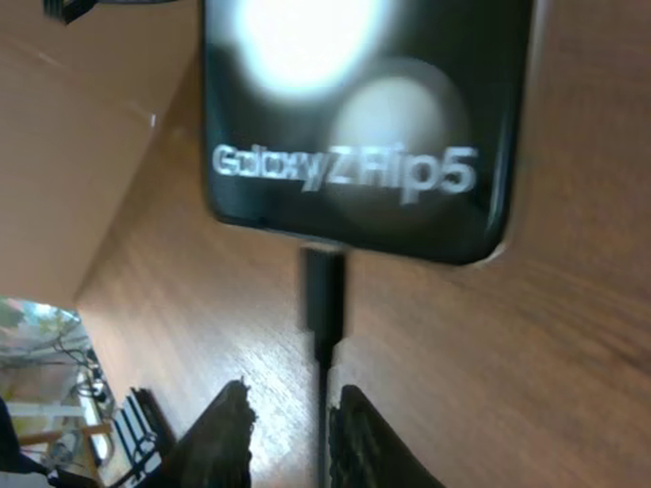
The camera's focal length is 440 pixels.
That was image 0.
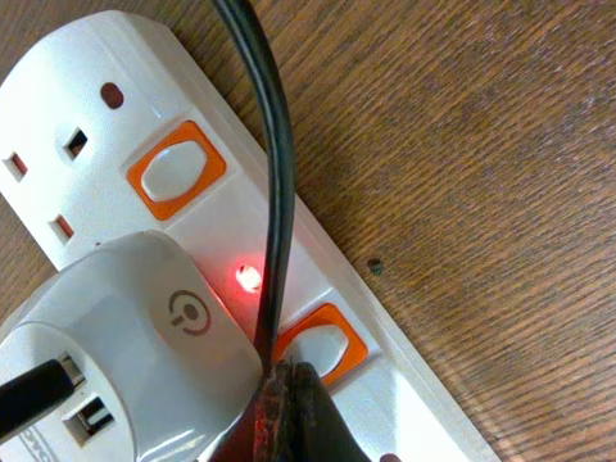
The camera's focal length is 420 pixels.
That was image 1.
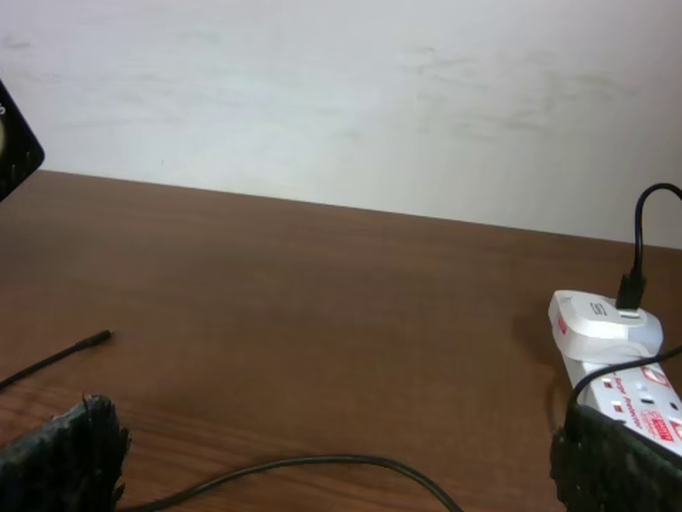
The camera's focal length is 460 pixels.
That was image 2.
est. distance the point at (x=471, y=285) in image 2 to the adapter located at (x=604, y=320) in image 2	0.159 m
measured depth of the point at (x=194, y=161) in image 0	0.657 m
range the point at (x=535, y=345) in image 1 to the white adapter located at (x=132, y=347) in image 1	0.097 m
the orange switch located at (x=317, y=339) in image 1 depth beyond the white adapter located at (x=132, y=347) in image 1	0.024 m
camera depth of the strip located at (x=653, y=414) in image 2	0.300 m
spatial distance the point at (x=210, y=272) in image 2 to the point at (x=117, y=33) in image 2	0.354 m
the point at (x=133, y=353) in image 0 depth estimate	0.607 m
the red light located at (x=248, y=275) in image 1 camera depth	0.100 m
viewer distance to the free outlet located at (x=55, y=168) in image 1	0.110 m
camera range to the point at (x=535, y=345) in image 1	0.108 m
